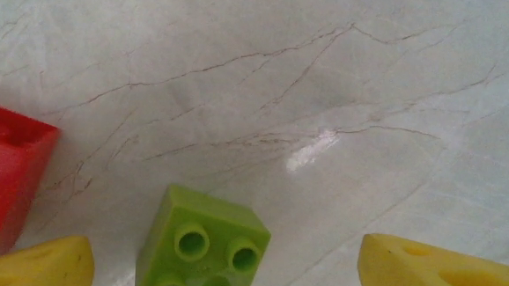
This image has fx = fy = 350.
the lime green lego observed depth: 4 inches.
